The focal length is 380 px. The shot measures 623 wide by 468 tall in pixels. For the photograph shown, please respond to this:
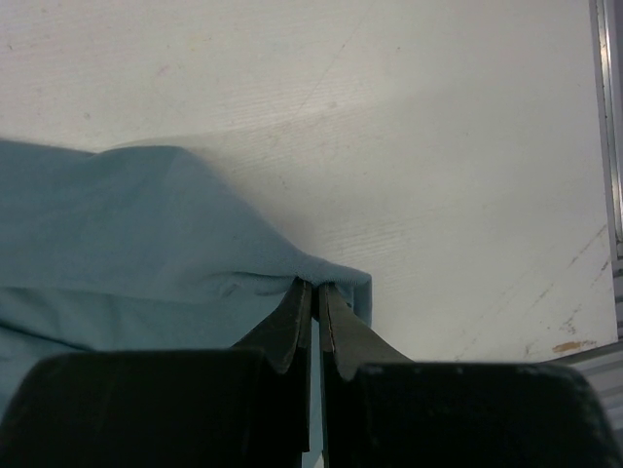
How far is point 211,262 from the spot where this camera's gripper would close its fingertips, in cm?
16.2

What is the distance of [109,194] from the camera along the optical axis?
317mm

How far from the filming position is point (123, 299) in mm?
332

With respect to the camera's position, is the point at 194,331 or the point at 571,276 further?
the point at 571,276

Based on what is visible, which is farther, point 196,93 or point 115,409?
point 196,93

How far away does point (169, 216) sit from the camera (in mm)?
311

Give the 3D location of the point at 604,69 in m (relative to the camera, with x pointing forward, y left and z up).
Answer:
(0.353, -0.266, 0.159)

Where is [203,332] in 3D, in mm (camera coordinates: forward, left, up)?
(338, 102, -82)

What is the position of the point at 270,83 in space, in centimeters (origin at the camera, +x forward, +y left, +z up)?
(32.7, 4.2, 13.4)

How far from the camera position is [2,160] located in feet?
1.02

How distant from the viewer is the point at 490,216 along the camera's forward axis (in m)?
0.36

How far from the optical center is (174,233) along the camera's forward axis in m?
0.31

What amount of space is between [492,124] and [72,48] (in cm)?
36.6

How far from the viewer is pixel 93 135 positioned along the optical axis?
1.053 feet

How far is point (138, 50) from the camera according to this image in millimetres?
313

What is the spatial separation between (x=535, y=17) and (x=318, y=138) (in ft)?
0.73

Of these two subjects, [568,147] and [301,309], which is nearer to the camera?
[301,309]

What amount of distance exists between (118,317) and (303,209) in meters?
0.19

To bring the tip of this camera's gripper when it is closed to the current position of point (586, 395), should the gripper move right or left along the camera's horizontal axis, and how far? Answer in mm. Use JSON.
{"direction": "right", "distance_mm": 24}

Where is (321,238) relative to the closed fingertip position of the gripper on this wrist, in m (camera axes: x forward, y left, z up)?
(0.204, -0.004, 0.020)

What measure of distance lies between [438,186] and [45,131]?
0.34m

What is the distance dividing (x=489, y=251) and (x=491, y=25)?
0.20m

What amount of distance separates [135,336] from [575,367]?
1.446 ft

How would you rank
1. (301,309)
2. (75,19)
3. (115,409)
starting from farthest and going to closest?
(75,19) > (301,309) > (115,409)

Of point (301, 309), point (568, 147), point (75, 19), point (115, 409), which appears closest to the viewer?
point (115, 409)

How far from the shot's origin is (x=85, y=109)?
1.040 ft

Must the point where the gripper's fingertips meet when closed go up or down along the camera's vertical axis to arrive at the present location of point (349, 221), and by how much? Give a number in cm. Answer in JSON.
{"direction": "up", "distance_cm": 3.5}
